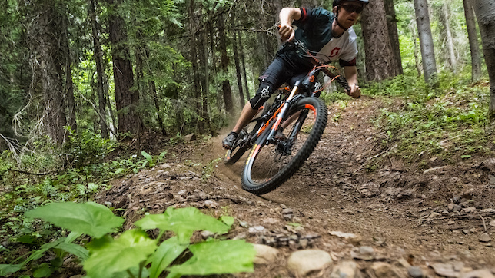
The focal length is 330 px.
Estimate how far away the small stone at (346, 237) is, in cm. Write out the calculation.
Endpoints: (328, 232), (361, 238)
Physical size ~ 21.4 cm
Size in the image = sqrt((361 - 328)**2 + (238 - 232)**2) = 34 px
Depth = focal length * physical size / size in the image = 330 * 21.4 / 34 = 207.7 cm
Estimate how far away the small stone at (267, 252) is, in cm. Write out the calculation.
Endpoints: (255, 253), (278, 253)
Physical size ~ 12.1 cm
Size in the image = 278 - 255 = 23 px
Depth = focal length * physical size / size in the image = 330 * 12.1 / 23 = 173.6 cm
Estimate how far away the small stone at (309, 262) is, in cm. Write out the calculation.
Endpoints: (288, 268), (328, 253)
Physical size ~ 21.5 cm
Size in the image = sqrt((328 - 288)**2 + (268 - 253)**2) = 43 px
Depth = focal length * physical size / size in the image = 330 * 21.5 / 43 = 165.0 cm
